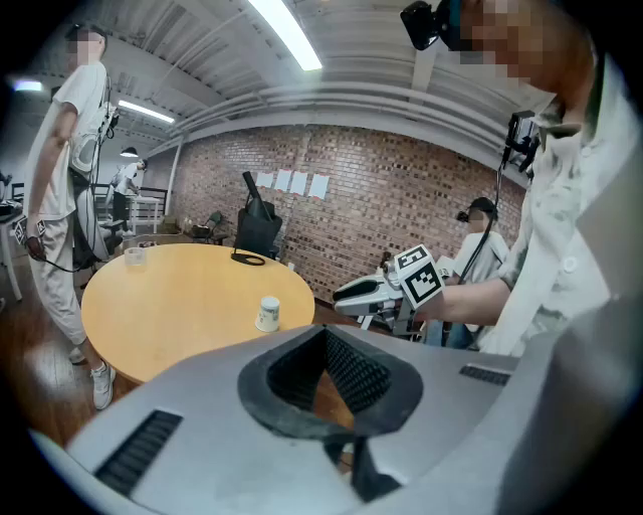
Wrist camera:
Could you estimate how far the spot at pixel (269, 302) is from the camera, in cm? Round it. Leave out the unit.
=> 42
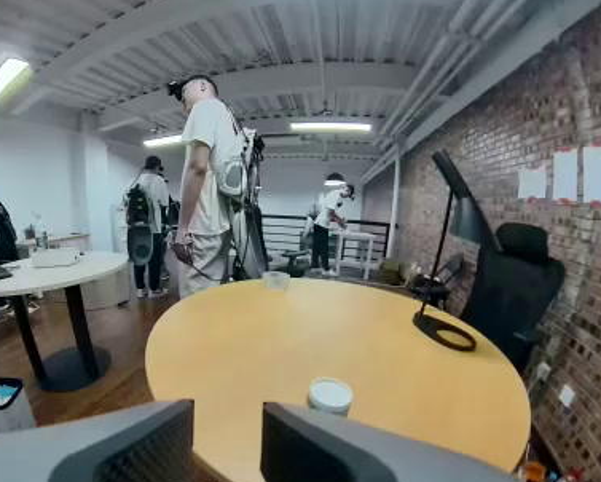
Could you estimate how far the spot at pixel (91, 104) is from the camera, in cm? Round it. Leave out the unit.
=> 278
